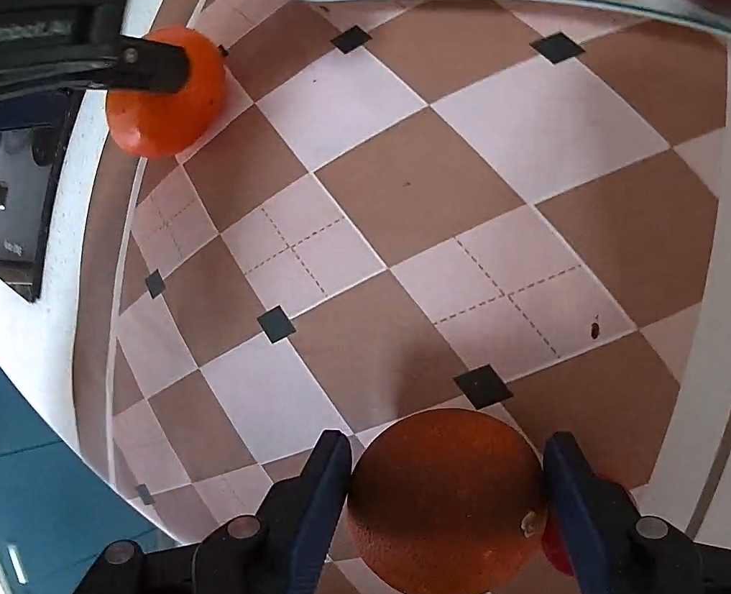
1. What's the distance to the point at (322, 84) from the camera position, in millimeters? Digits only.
168
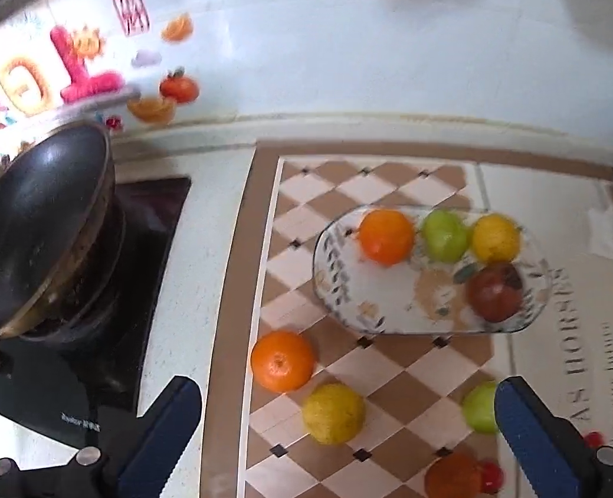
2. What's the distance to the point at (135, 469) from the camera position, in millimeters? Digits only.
68
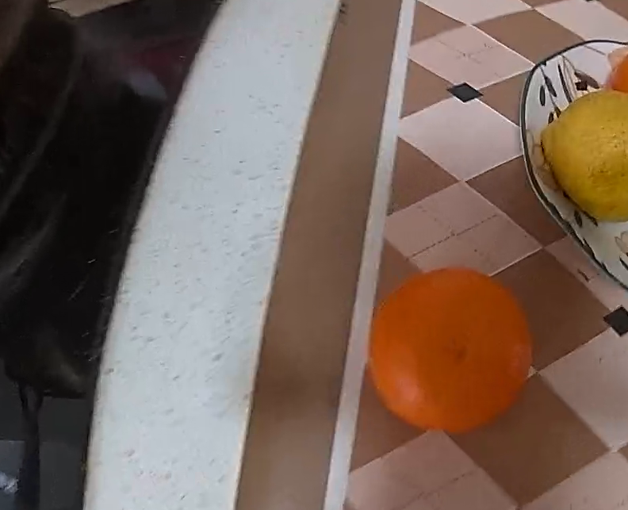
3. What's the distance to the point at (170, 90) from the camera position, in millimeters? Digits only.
298
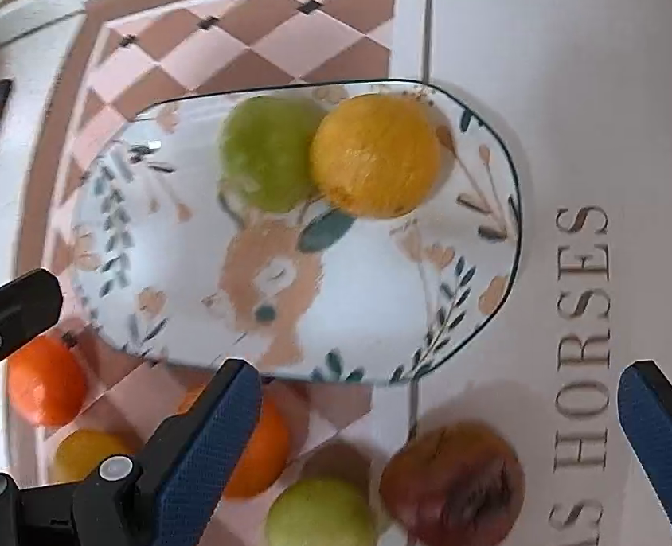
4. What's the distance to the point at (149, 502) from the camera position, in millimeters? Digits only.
75
